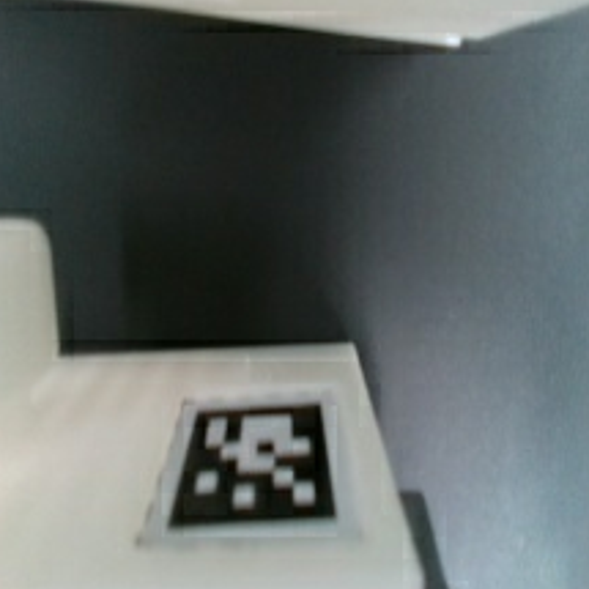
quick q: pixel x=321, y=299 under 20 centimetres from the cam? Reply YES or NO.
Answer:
YES
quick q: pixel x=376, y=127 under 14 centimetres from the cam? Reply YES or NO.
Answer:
YES
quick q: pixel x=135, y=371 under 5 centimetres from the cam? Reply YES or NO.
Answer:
NO
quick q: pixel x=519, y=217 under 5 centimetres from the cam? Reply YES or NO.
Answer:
NO
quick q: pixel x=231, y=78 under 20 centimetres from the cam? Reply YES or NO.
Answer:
YES
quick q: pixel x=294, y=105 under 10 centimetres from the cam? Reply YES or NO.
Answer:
YES
